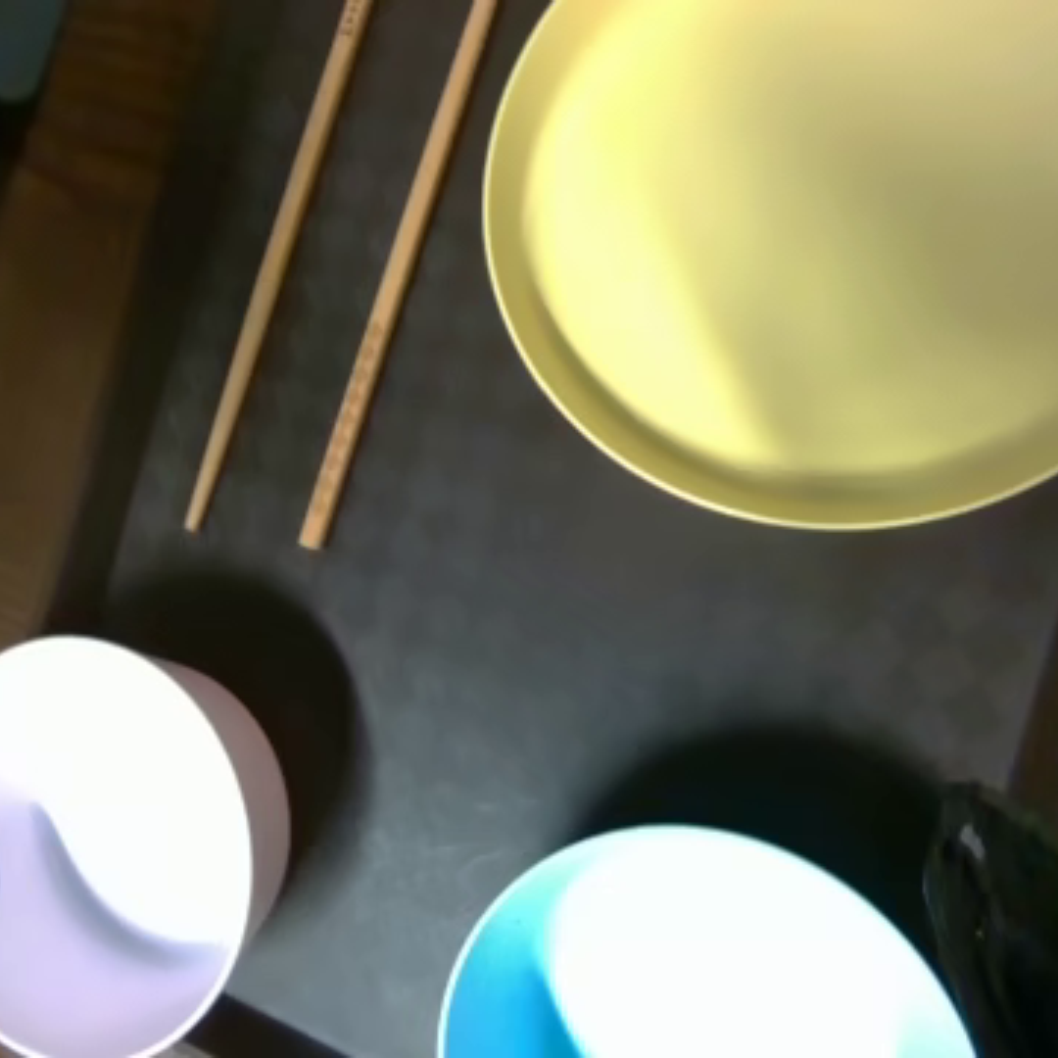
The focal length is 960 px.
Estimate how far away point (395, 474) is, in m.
0.29
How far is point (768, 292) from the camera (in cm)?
26.2
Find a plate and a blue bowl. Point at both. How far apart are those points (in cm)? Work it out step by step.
Plate: pixel (877, 251), depth ≈ 25.4 cm
Blue bowl: pixel (703, 941), depth ≈ 25.1 cm
Gap across the image ≈ 18.9 cm
Depth gap = 25.4 − 25.1 = 0.3 cm
Straight-line distance = √(gap across the image² + depth gap²) = √(18.9² + 0.3²) = 18.9 cm
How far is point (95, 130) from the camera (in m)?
0.34
